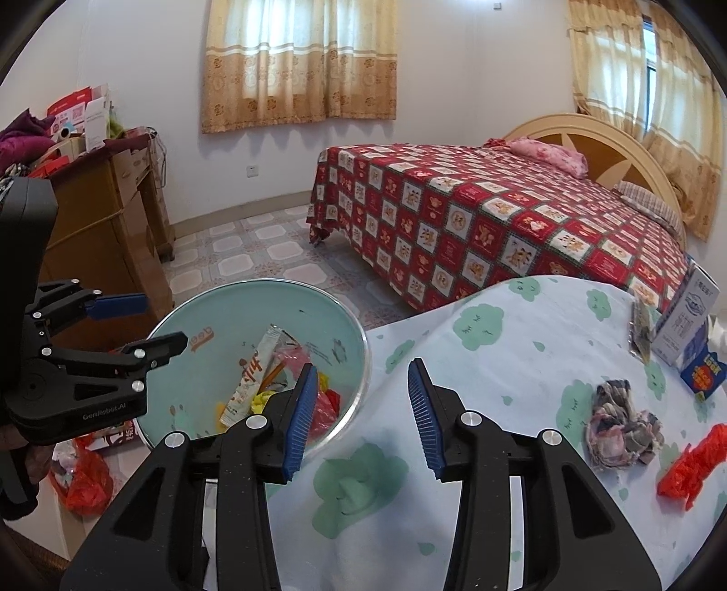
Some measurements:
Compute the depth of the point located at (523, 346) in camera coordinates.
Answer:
22 cm
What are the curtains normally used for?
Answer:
Blocking light and giving privacy
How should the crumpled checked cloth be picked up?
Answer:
Pinch a raised fold of the cloth from above and lift it gently.
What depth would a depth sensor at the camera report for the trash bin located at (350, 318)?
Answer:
26 cm
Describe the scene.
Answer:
A bedroom has a large bed with a patterned cover, patterned curtains and a tiled floor. In front is a surface covered with a white and green cloth holding a few small items, beside a round, pale green container with wrappers in it. Black gripper parts are visible at the edges of the view.
